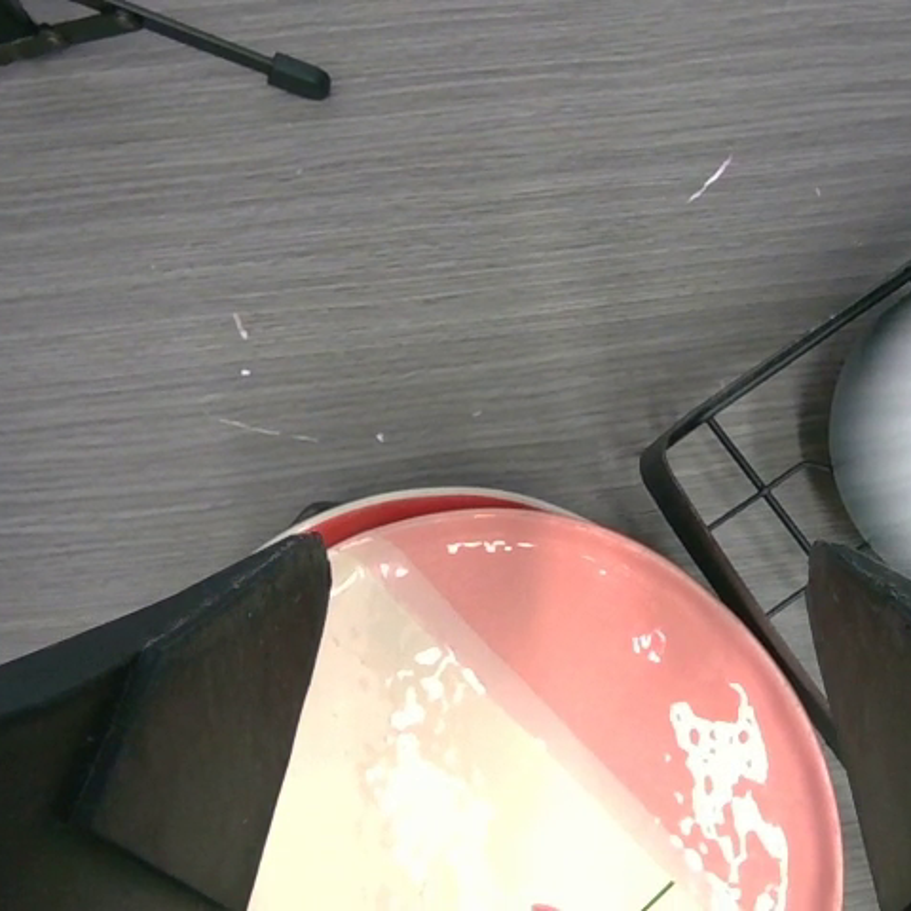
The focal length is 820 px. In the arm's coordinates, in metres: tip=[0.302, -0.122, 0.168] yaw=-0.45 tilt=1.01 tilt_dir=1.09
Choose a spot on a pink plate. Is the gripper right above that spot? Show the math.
Pink plate: at (558, 758)
Going straight down, the gripper lands at: (552, 565)
Offset right in the image ≈ 0.003 m
Offset up in the image ≈ -0.059 m
Image right, in the arm's axes = (cos(yaw), sin(yaw)) = (cos(-0.45), sin(-0.45)) = (0.900, -0.435)
Image up, in the arm's axes = (-sin(yaw), cos(yaw)) = (0.435, 0.900)
Move = offset right × image right + offset up × image up = 0.003 × (0.900, -0.435) + (-0.059) × (0.435, 0.900) = (-0.023, -0.054) m
Goal = tip + move = (0.302, -0.122) + (-0.023, -0.054) = (0.279, -0.176) m
Distance to move = √((-0.023)² + (-0.054)²) = 0.059 m
Lined up (within 0.02 m)? 0.059 ≥ 0.02, so no
